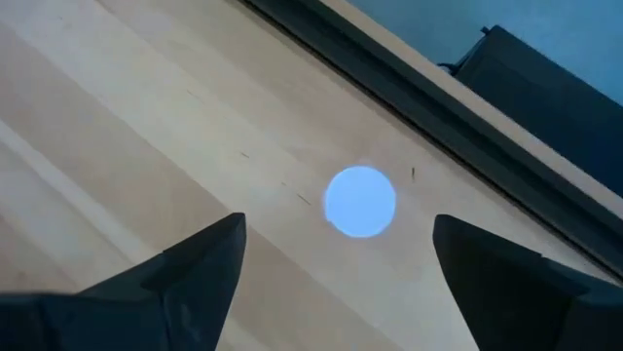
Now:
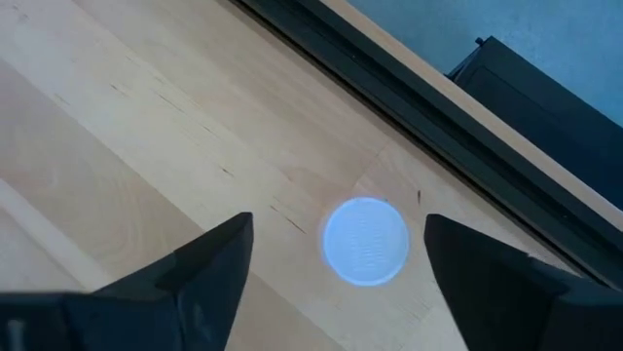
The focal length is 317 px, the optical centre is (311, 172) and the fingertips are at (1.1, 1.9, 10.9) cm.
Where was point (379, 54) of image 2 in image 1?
[376, 48]
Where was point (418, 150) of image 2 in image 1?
[411, 132]
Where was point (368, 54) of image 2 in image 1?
[366, 48]
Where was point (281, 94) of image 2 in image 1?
[288, 84]
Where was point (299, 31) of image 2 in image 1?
[303, 29]
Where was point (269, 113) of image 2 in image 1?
[277, 101]
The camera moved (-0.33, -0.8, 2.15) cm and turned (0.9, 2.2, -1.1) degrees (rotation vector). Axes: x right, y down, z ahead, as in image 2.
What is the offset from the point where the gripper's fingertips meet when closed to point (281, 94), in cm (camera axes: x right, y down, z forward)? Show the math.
In image 1: (288, 84)
Lens distortion: small
Without the rotation = (288, 84) rotated by (-0.9, -2.2, 1.1) degrees = (277, 89)
Disparity in y = 89 - 94 = -5 px, too small to triangulate
Depth by eye ≈ 16.1 cm
Right of the camera = (x - centre x) · depth / focal length = (281 - 311) · 16.1 / 317 = -1.5 cm
Down from the camera = (y - centre y) · depth / focal length = (94 - 172) · 16.1 / 317 = -4.0 cm
Offset = (right, down, depth) - fingertips = (-1.5, -4.0, 16.1) - (1.1, 1.9, 10.9) = (-2.6, -5.9, 5.2) cm
Between the fingers? no
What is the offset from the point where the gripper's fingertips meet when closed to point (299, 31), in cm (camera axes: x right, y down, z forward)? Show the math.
In image 1: (303, 29)
Lens distortion: small
Without the rotation = (303, 29) rotated by (-0.9, -2.2, 1.1) degrees = (294, 34)
Disparity in x = 294 - 299 = -5 px, too small to triangulate
Depth by eye ≈ 14.8 cm
Right of the camera = (x - centre x) · depth / focal length = (299 - 311) · 14.8 / 317 = -0.6 cm
Down from the camera = (y - centre y) · depth / focal length = (31 - 172) · 14.8 / 317 = -6.6 cm
Offset = (right, down, depth) - fingertips = (-0.6, -6.6, 14.8) - (1.1, 1.9, 10.9) = (-1.7, -8.5, 3.9) cm
Between the fingers? no
